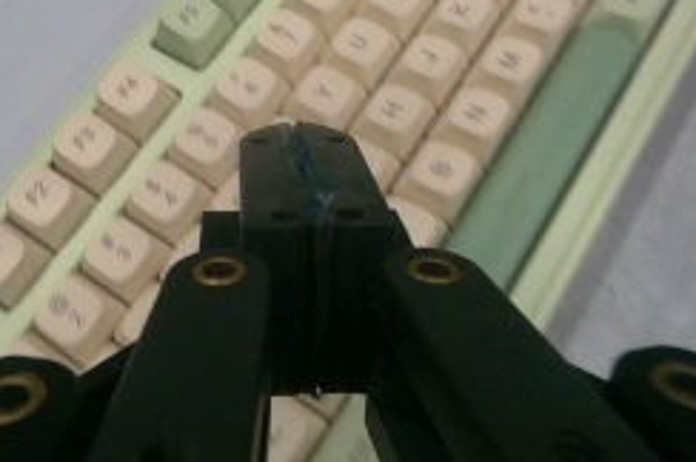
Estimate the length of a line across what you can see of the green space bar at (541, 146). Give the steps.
Real size ≈ 1.7 cm
Endpoints: (516, 131), (574, 167)
Apparent size = √((574 - 516)² + (167 - 131)²) = 68 px
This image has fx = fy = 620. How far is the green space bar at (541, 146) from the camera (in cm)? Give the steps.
Distance = focal length · real size / apparent size = 620 · 1.7 / 68 = 15.5 cm
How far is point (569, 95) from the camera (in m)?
0.159
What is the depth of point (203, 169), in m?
0.163
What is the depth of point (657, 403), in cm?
6.0
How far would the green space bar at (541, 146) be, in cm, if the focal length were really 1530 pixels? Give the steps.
Distance = focal length · real size / apparent size = 1530 · 1.7 / 68 = 38.2 cm
